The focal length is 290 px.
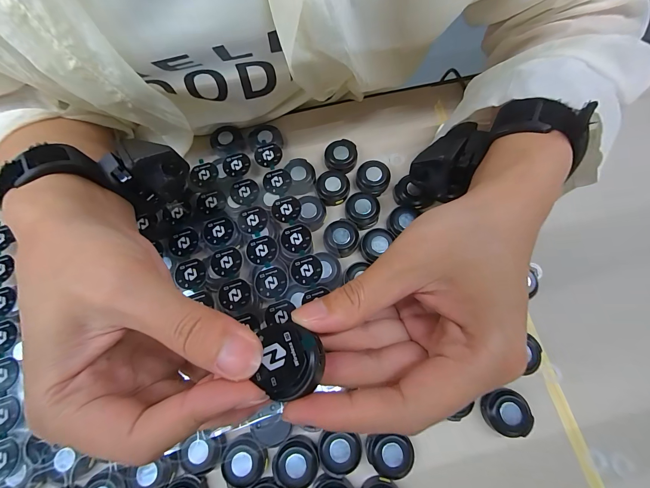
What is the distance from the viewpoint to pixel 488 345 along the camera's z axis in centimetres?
10.4

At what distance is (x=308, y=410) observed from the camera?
0.354 ft

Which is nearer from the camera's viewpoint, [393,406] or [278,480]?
[393,406]

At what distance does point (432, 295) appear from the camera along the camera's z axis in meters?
0.126

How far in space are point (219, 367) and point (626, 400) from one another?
0.658m

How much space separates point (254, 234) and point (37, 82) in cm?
16.0

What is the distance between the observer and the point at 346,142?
10.39 inches

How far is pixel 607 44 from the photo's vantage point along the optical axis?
7.06 inches

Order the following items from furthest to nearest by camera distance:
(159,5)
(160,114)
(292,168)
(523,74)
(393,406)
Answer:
(292,168)
(160,114)
(523,74)
(159,5)
(393,406)

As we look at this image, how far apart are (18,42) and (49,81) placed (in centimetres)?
3.5

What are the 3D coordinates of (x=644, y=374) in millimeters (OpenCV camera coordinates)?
(482, 197, 442)

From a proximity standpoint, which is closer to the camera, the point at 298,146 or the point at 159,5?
the point at 159,5

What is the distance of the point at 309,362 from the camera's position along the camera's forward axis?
4.45 inches

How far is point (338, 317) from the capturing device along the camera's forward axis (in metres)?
0.124

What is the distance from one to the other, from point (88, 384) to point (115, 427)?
0.073 feet

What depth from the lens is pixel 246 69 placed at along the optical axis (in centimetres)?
22.4

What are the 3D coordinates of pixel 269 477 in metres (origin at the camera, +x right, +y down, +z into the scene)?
(-0.037, 0.158, 0.198)

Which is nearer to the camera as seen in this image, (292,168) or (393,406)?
(393,406)

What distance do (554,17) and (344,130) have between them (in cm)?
16.2

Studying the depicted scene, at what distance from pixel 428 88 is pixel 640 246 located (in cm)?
40.4

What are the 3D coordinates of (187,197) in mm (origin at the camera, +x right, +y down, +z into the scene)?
(-116, -39, 248)

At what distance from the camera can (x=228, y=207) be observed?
0.811 ft

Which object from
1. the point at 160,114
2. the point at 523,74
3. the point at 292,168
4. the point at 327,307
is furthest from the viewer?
the point at 292,168
